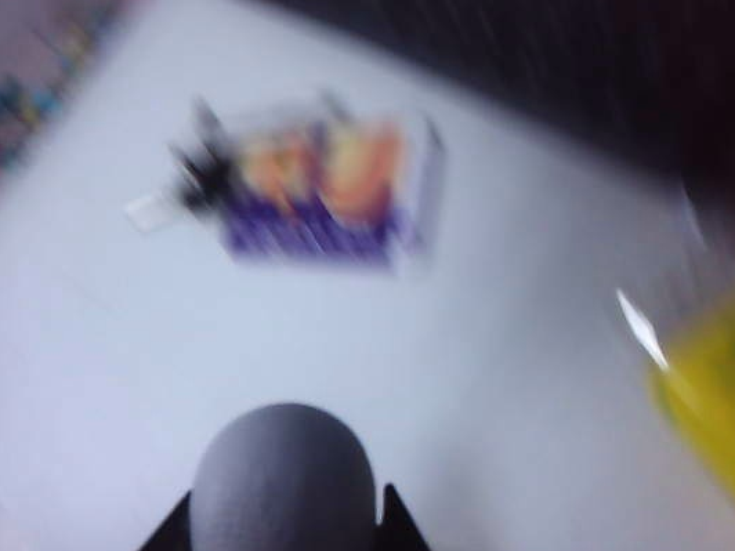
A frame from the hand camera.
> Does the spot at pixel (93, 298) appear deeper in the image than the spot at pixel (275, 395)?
Yes
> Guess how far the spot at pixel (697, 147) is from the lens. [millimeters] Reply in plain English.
The picture puts the spot at pixel (697, 147) at a depth of 231 millimeters.
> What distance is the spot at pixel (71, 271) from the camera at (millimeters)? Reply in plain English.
The spot at pixel (71, 271) is at a depth of 408 millimeters.
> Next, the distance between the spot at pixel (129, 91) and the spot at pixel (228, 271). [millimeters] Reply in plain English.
The 3D distance between the spot at pixel (129, 91) and the spot at pixel (228, 271) comes to 184 millimeters.
